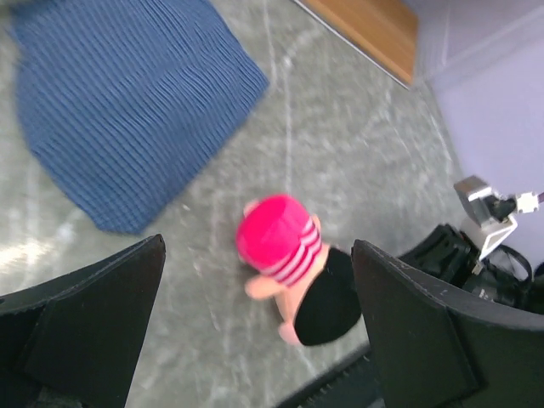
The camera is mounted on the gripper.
Are the gripper fingertips closer than 20 inches to the blue cloth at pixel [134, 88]?

Yes.

After a 1.5 inches push forward along its pointing axis, is the end effector still shy of the pink-hatted doll?

Yes.

